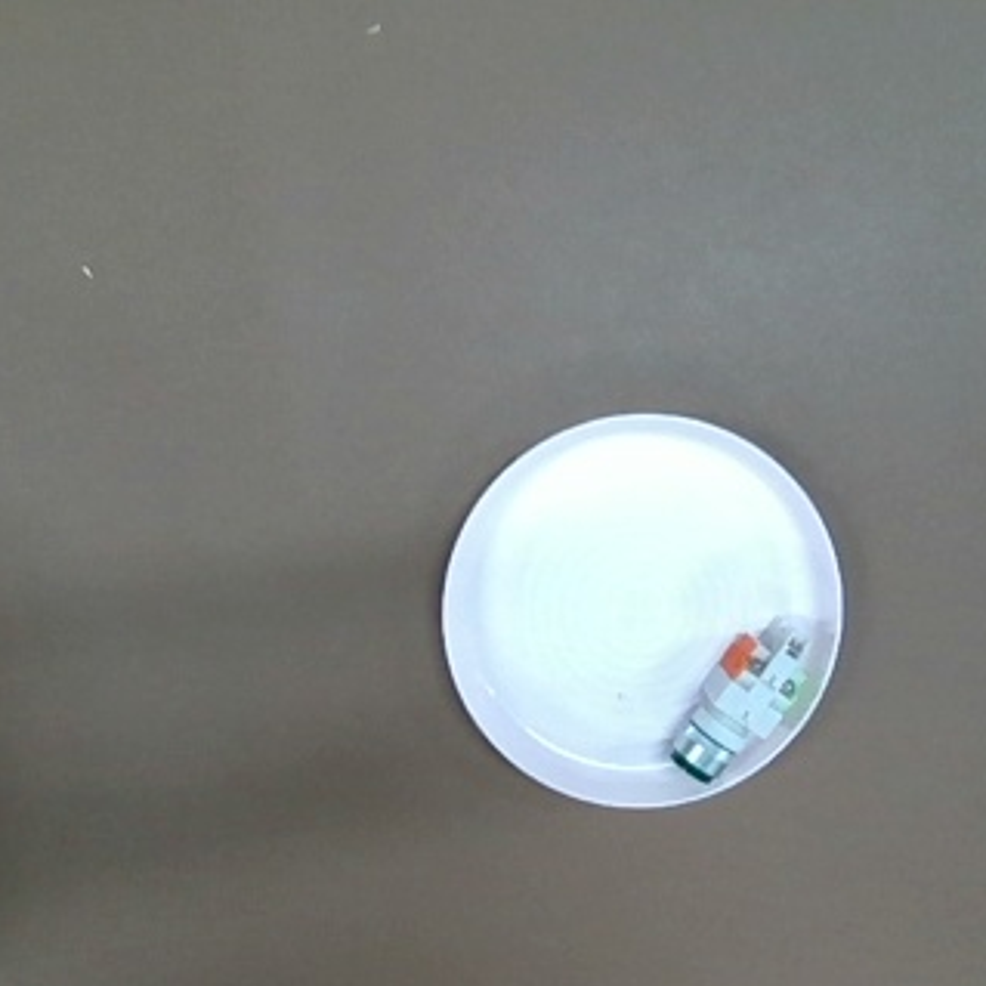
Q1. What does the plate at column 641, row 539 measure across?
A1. The span of the plate at column 641, row 539 from edge to edge is 18.5 cm.

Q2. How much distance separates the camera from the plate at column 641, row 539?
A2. The plate at column 641, row 539 appears at a camera distance of 56.2 cm.

